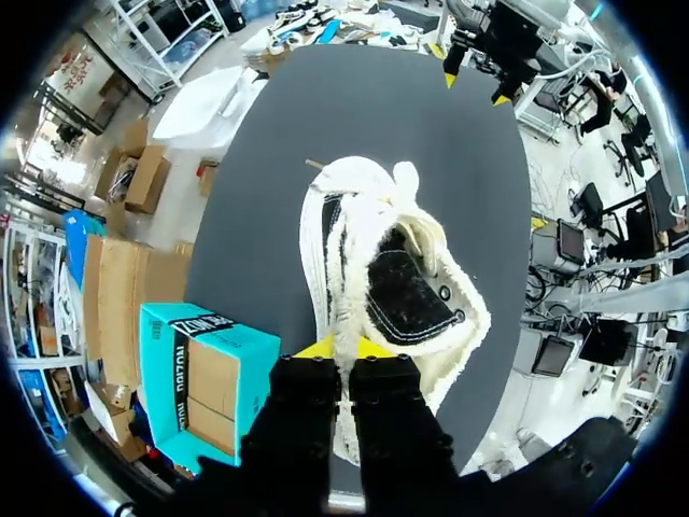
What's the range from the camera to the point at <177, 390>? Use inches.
12.4 in from the camera.

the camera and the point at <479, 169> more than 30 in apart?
No.

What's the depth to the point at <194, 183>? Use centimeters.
I'd say 129.3 cm.

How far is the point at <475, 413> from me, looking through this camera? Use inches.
Maybe 12.5 in.

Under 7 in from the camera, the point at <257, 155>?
No.

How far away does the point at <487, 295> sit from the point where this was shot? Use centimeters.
Depth: 35.3 cm.

